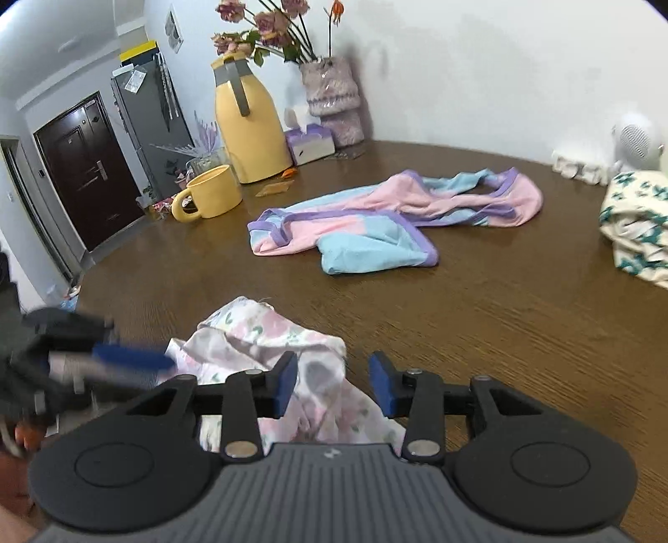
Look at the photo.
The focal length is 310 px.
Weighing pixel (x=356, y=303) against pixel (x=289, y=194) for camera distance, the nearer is pixel (x=356, y=303).
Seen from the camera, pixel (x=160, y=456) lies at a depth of 1.9 in.
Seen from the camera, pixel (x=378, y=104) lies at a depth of 26.6 in.
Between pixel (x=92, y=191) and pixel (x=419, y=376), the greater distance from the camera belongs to pixel (x=92, y=191).
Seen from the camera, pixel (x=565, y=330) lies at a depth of 7.3 in.
